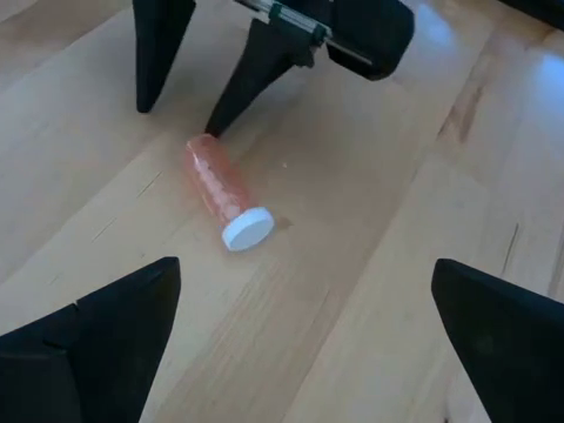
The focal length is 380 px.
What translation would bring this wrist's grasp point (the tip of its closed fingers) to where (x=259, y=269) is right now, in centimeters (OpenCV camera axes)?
(-1.9, 1.0, 8.5)

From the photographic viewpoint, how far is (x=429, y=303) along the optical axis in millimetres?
200

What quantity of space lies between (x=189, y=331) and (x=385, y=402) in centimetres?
9.6

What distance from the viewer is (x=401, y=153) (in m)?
0.25

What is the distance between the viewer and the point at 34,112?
0.22 meters

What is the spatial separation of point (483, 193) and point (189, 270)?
18.5cm

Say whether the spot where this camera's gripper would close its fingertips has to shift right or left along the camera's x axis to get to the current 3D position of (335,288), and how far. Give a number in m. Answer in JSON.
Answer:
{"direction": "right", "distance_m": 0.020}

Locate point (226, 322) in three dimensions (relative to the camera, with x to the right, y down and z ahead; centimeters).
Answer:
(-2.7, 5.3, 17.9)

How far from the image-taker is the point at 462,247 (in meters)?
0.22

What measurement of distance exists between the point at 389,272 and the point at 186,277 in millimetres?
107

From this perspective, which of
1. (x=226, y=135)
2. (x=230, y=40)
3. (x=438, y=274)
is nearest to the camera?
(x=438, y=274)

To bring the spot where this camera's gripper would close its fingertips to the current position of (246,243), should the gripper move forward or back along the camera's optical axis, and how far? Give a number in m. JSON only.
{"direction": "forward", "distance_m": 0.086}

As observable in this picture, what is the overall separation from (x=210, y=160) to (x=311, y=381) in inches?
4.88

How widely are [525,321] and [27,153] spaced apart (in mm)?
236

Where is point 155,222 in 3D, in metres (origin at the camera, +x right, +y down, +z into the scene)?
(-0.067, 0.006, 0.198)

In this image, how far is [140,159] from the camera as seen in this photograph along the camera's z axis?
0.705 feet

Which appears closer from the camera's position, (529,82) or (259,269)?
(259,269)

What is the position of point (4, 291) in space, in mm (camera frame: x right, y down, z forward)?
(-129, 37, 170)

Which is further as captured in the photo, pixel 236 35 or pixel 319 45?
pixel 236 35

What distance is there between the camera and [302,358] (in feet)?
0.58

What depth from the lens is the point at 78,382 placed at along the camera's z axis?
62 millimetres

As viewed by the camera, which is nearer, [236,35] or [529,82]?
[236,35]

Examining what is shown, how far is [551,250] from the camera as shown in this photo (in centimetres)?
22.9

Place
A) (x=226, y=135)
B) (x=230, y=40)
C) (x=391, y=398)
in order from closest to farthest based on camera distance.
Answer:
(x=391, y=398)
(x=226, y=135)
(x=230, y=40)

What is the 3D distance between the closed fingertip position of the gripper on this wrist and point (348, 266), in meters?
0.10

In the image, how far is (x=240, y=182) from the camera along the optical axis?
0.687ft

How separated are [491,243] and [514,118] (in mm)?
113
